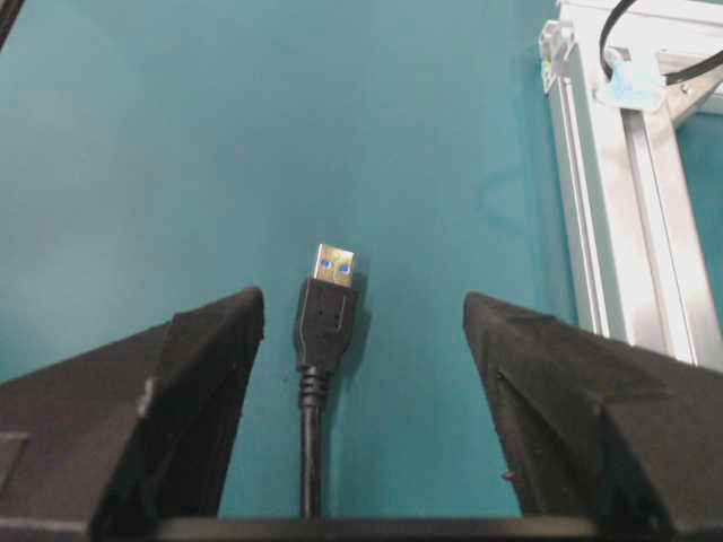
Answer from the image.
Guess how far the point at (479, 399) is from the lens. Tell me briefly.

The camera is 21.5 centimeters from the point at (479, 399).

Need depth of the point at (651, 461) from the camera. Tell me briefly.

The camera is 7.2 centimeters from the point at (651, 461).

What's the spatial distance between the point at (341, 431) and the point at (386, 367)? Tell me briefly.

~2.4 centimeters

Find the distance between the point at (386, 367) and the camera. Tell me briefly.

Close to 21.6 centimeters.

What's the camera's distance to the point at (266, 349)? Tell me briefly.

I'd say 21.3 centimeters.

